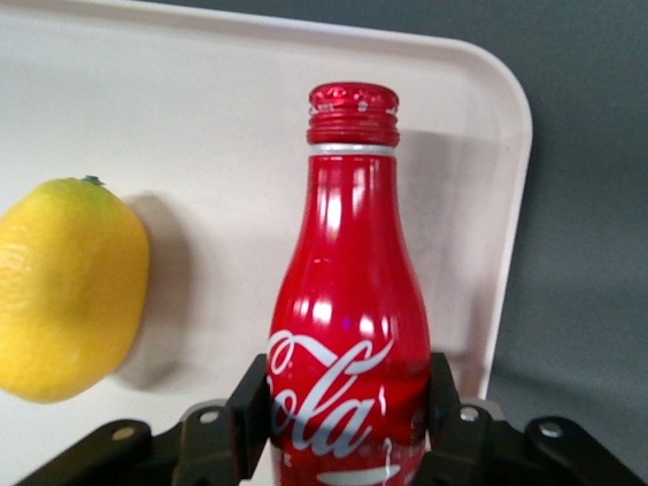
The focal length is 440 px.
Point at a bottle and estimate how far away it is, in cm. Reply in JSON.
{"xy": [348, 342], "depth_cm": 11.8}
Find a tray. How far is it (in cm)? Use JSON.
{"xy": [172, 102], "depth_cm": 19.5}
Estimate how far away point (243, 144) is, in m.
0.191
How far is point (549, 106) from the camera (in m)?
0.182
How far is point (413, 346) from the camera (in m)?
0.124
